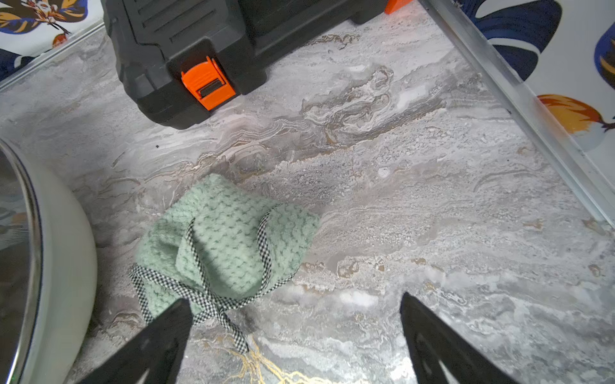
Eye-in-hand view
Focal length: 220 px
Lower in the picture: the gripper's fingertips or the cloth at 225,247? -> the gripper's fingertips
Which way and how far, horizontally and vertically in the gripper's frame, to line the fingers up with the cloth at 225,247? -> 0.065 metres left; 0.039 metres down
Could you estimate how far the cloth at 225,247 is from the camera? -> 0.188 metres
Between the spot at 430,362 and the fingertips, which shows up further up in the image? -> the fingertips
